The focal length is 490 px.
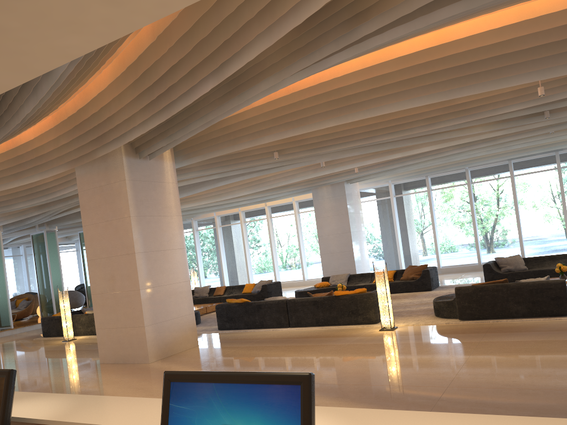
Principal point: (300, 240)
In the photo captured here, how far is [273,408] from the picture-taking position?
1335mm

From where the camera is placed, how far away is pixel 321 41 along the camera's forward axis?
4935 millimetres

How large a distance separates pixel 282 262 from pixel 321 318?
37.2 ft

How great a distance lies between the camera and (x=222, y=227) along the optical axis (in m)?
22.2

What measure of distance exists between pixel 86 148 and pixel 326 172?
696cm

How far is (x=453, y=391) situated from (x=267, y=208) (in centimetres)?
1644

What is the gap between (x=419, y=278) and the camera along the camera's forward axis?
12.9 meters

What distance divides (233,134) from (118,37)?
6.65 meters

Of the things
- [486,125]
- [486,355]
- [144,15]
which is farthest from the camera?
[486,125]

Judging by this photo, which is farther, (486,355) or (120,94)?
(120,94)

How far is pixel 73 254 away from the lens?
26652 mm

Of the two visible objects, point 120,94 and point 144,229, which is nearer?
point 120,94

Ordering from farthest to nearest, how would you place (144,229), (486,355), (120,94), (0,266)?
1. (0,266)
2. (144,229)
3. (120,94)
4. (486,355)

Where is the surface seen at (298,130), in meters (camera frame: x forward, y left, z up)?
(8.32, 0.04, 1.87)

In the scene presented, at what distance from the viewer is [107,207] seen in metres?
8.55

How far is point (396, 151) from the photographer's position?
39.9 feet

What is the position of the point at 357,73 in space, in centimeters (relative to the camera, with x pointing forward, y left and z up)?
(698, -81, 238)

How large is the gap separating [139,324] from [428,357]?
15.8 ft

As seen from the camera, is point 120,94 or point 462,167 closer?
point 120,94

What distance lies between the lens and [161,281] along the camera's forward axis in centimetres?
872

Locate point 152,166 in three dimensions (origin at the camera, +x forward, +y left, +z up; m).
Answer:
(8.87, 2.67, 1.35)

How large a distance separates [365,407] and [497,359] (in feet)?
6.50

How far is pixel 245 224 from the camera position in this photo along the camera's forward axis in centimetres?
2162
